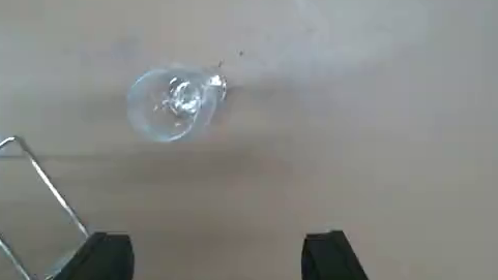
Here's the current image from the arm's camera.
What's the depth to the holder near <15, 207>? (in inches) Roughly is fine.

Roughly 23 in.

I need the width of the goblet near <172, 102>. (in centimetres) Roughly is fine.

Somewhere near 13 cm.

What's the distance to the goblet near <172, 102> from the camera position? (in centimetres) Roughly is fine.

54 cm.

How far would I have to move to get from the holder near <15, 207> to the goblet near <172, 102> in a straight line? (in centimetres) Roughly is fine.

Roughly 28 cm.

